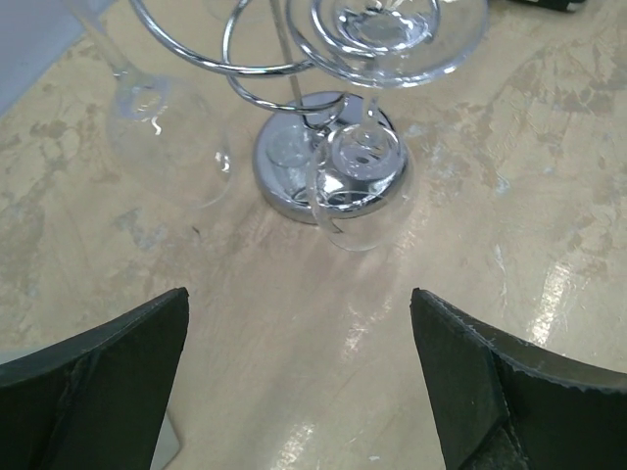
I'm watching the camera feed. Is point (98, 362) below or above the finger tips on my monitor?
Below.

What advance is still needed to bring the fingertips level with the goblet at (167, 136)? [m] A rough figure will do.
Around 0.15 m.

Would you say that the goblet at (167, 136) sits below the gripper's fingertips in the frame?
No.

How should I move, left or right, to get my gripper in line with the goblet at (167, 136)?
Left.

